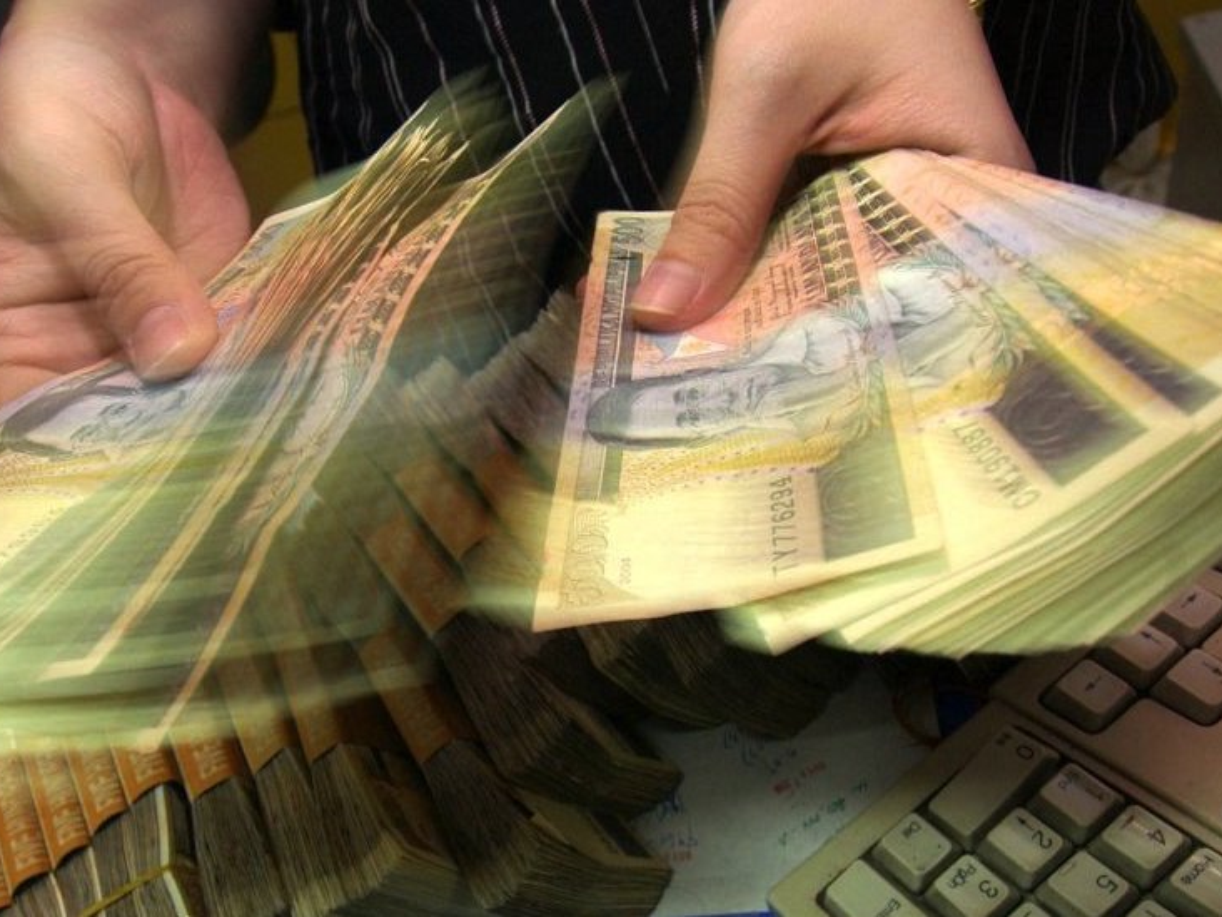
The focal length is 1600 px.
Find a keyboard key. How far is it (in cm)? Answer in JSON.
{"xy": [990, 785], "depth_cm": 42.2}
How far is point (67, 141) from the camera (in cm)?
56.5
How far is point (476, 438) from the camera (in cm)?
45.0
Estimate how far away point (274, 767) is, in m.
0.434
